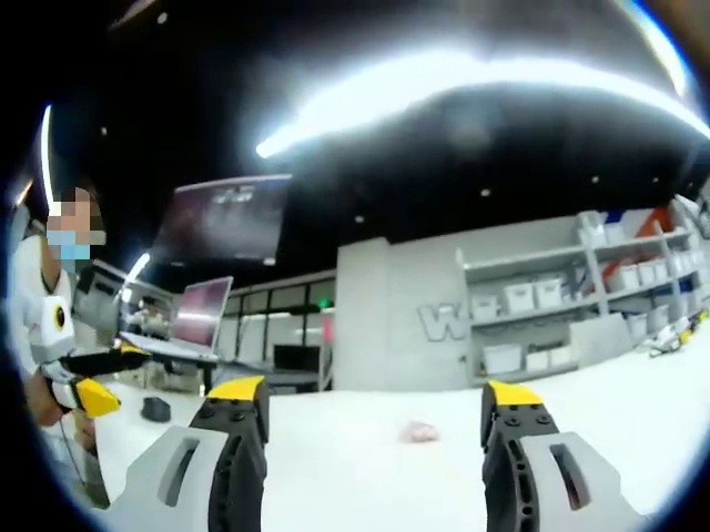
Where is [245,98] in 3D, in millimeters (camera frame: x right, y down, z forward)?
(-1174, -1716, 1554)

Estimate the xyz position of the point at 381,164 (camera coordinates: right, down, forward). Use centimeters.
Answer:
(14.5, -121.8, 237.5)

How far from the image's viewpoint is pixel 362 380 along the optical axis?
263.4 cm

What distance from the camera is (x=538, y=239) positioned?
2579mm

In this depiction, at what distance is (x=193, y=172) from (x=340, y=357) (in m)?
3.124

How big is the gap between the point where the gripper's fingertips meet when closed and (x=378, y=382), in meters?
2.717

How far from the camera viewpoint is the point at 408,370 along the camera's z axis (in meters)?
2.650

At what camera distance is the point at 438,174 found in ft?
7.934

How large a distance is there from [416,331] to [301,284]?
255.4 centimetres

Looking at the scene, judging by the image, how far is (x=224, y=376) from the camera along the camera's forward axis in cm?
200.2

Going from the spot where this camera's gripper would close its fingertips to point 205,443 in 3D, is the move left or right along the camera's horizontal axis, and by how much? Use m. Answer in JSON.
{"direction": "left", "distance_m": 0.055}

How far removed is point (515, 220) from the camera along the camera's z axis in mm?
2839

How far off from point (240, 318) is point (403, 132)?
4.865 m

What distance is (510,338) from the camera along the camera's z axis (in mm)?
2307

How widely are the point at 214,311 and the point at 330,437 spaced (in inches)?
19.24

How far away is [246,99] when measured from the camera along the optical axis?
157.1cm

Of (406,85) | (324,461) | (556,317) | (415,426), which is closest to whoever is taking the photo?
(324,461)

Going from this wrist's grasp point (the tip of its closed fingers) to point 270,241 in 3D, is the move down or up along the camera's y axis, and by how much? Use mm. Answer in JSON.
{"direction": "up", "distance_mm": 163}

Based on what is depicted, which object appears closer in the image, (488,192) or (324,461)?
(324,461)

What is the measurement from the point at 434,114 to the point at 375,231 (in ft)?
6.092

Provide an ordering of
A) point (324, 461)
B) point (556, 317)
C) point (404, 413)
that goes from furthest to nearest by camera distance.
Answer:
point (556, 317), point (404, 413), point (324, 461)

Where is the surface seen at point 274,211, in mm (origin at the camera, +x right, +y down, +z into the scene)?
(-306, -214, 714)

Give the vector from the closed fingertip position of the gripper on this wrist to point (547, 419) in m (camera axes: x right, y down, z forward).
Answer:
(0.051, -0.006, -0.075)

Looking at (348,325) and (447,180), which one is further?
(348,325)

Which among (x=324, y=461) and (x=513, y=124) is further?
(x=513, y=124)

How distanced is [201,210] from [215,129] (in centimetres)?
202.1

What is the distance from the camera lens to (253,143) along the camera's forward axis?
206.2 cm
